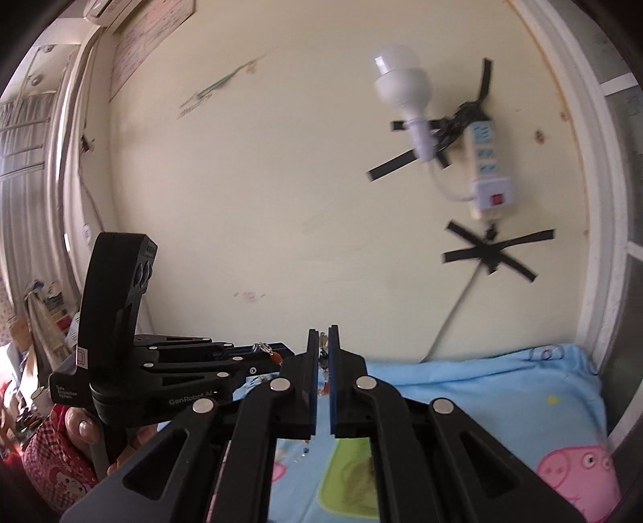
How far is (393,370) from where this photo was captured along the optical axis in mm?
449

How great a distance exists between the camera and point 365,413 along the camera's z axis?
70mm

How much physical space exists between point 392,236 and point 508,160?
0.252 m

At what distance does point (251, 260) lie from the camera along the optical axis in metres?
0.516

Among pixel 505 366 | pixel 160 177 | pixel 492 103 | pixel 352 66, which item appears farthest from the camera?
pixel 160 177

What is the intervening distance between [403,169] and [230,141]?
352 millimetres

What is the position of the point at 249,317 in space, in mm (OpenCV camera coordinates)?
(-179, 101, 573)

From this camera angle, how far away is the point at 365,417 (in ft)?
0.225

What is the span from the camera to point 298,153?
40.7cm

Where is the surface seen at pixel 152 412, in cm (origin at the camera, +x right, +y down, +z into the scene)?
(-8.2, 6.6, 8.4)

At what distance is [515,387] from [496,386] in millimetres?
41

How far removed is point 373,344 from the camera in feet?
1.587

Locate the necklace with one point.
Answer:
(322, 355)

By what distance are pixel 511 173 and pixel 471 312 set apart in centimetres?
25.8

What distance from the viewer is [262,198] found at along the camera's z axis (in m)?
0.460

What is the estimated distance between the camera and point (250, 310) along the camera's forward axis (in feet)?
1.853

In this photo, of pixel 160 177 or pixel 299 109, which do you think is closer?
pixel 299 109

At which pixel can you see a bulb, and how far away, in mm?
(402, 85), 228 mm

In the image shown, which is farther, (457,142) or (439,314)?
(439,314)
